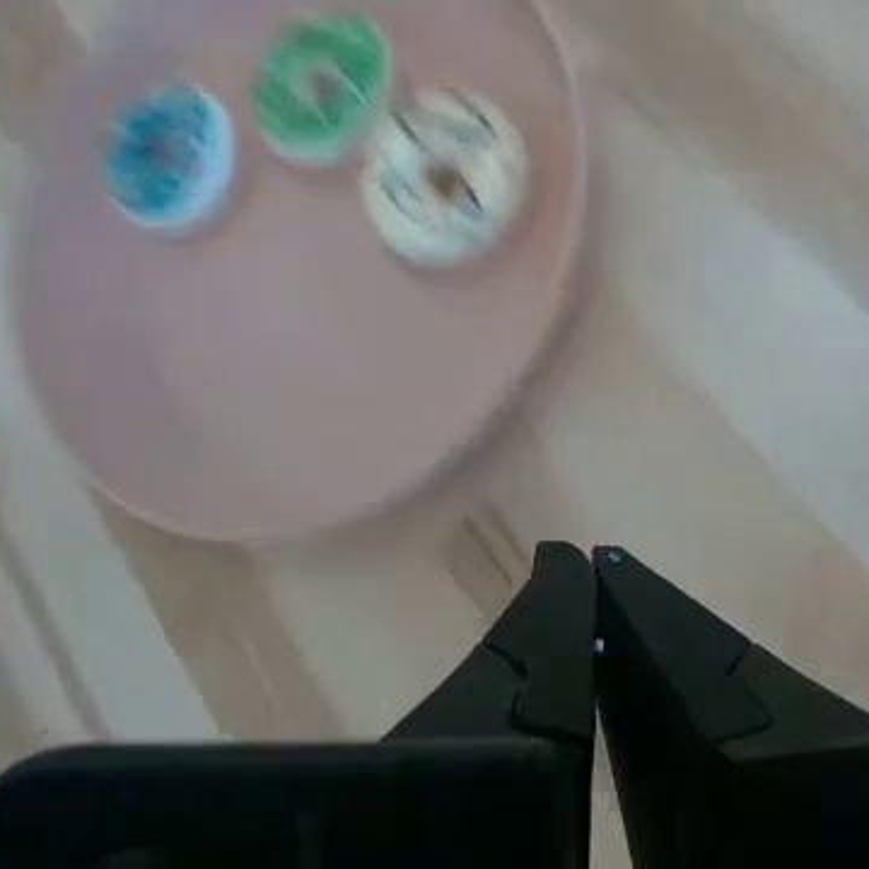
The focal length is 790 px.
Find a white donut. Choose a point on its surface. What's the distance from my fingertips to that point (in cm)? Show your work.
Where the fingertips would meet: at (590, 575), depth: about 10.9 cm
White donut: at (445, 179), depth: about 21.6 cm
Forward = object depth - fingertip depth = 21.6 - 10.9 = 10.7 cm
Right of the fingertips: about -2.9 cm
Down from the fingertips: about -9.1 cm
Distance = sqrt(forward^2 + right^2 + down^2) = sqrt(10.7^2 + (-2.9)^2 + (-9.1)^2) = 14.3 cm
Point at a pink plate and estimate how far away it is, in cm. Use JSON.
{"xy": [273, 372], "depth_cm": 24.3}
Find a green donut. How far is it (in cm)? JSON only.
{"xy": [327, 63], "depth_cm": 23.7}
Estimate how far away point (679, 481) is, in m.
0.209
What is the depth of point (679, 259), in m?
0.217
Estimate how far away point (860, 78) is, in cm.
20.9
